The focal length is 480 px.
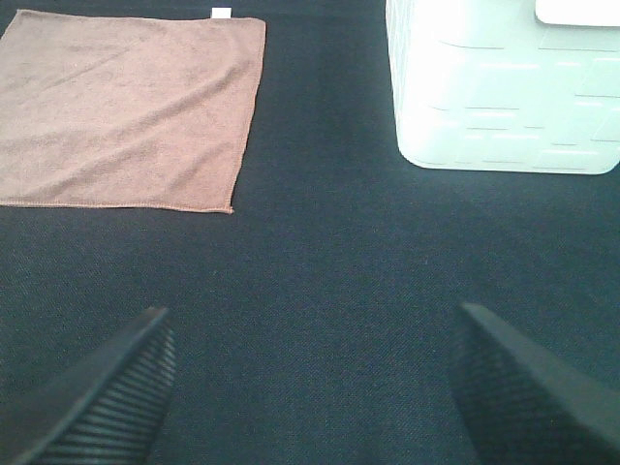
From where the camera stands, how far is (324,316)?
385 mm

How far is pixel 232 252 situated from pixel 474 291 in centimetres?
20.6

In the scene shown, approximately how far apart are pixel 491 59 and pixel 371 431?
0.297m

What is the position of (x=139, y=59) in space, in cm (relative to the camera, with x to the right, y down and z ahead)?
(-20.8, -19.0, 59.4)

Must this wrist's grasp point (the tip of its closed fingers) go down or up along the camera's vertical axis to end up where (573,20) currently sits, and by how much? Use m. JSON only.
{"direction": "up", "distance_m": 0.171}

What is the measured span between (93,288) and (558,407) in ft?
1.269

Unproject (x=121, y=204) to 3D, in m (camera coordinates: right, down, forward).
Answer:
(-0.174, -0.010, 0.450)

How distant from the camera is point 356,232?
43.8 cm

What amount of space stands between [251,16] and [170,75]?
15.9 centimetres

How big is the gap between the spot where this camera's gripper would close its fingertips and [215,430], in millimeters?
247

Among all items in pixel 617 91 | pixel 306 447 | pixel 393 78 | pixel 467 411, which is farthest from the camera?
pixel 393 78

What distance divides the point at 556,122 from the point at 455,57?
12.2cm

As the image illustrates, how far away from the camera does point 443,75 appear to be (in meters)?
0.409

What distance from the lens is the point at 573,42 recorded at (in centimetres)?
37.4

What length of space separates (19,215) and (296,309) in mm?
267

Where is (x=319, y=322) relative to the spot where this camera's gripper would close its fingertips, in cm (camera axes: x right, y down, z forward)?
(0.7, 5.2, 26.1)

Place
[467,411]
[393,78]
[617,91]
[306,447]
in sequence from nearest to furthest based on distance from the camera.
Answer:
[467,411]
[306,447]
[617,91]
[393,78]

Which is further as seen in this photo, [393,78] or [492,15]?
[393,78]

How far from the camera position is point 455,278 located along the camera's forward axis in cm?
41.0

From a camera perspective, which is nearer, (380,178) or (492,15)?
(492,15)

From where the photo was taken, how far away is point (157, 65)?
588 mm

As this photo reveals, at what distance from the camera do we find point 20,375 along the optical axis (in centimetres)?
35.0

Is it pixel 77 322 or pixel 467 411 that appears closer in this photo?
pixel 467 411

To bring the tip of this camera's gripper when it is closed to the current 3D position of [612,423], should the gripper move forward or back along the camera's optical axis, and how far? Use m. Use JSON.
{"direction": "back", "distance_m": 0.051}

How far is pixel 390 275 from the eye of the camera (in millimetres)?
411

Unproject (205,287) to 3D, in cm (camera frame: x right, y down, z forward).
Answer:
(-8.6, 5.9, 39.9)

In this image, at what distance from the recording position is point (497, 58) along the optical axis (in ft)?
1.278
